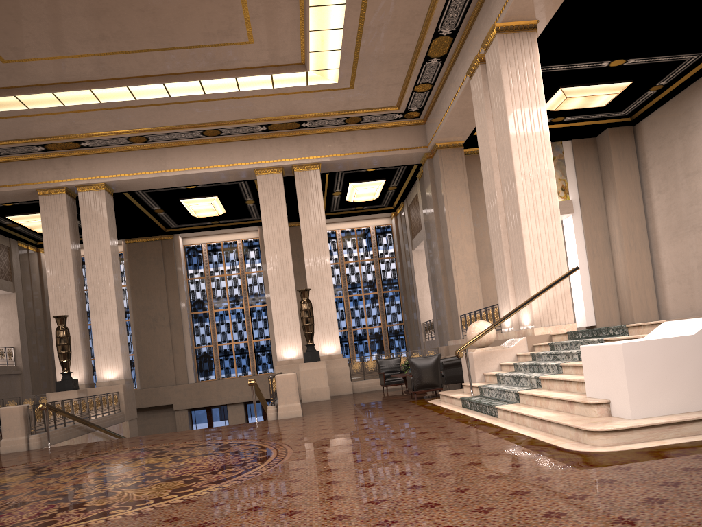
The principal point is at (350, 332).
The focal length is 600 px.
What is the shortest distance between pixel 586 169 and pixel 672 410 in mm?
13554

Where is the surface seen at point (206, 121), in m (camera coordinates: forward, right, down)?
(15.26, -3.66, -5.35)

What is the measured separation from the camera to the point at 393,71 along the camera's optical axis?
13.8 metres

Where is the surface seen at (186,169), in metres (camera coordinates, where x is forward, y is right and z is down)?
(16.18, -4.42, -4.36)

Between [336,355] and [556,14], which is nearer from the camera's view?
[556,14]

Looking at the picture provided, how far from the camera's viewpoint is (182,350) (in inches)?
895

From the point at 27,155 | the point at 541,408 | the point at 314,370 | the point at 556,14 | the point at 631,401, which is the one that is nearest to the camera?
the point at 631,401

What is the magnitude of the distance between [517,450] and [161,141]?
45.8 ft

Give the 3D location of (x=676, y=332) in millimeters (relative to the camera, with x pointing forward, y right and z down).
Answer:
(5624, 3035, -4)

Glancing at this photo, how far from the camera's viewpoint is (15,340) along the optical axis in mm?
20446

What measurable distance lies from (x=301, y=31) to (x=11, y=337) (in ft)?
48.8

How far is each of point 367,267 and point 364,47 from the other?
11947 millimetres

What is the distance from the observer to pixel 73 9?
10.4 m

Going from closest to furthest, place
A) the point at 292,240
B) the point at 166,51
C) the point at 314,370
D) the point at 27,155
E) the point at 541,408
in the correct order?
the point at 541,408 → the point at 166,51 → the point at 314,370 → the point at 27,155 → the point at 292,240

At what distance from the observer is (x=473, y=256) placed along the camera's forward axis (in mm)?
16033

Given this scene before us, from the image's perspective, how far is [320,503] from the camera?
163 inches

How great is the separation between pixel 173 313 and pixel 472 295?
39.5 feet

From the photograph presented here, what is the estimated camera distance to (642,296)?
16304mm

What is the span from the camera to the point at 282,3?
10905 millimetres

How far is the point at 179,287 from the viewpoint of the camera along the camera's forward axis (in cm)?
2290

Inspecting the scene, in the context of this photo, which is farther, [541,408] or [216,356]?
[216,356]

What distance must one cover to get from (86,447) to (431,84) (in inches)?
434
